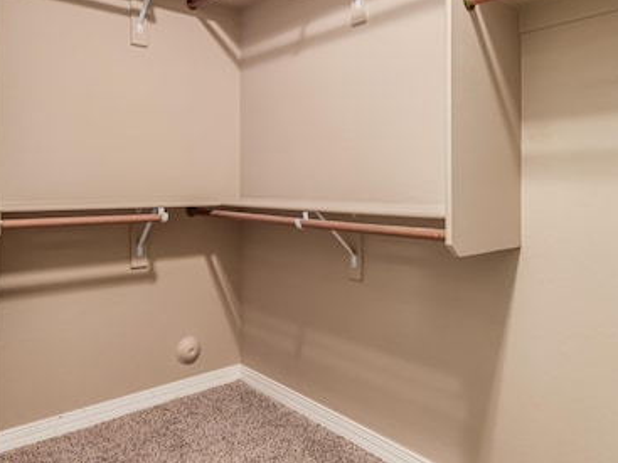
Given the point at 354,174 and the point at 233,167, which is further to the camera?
the point at 233,167

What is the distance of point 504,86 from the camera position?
4.82 feet

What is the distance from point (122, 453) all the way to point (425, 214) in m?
1.56

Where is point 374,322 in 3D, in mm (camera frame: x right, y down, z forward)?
(266, 360, 2086)

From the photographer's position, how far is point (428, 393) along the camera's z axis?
1.89 m

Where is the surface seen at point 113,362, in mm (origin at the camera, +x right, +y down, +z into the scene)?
(-902, 599, 2424)

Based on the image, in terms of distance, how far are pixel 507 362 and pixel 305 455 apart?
92 centimetres

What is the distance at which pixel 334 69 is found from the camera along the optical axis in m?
2.13

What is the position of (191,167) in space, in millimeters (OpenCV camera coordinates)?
(-598, -331, 2575)

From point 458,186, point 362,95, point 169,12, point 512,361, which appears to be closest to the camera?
point 458,186

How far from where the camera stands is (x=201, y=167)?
2611 millimetres

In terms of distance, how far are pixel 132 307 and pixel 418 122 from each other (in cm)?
158

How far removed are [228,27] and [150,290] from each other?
1414 millimetres

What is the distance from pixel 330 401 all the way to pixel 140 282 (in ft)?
3.44

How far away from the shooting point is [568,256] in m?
1.46

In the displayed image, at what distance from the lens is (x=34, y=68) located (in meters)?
2.08

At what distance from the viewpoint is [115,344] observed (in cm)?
242

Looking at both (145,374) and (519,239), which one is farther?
(145,374)

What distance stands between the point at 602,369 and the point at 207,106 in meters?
2.05

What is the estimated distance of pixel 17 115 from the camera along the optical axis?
6.76 ft

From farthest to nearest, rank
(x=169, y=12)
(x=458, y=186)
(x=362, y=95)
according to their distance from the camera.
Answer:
(x=169, y=12) → (x=362, y=95) → (x=458, y=186)

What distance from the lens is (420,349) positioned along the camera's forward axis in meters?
1.91

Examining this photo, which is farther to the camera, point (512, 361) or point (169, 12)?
point (169, 12)
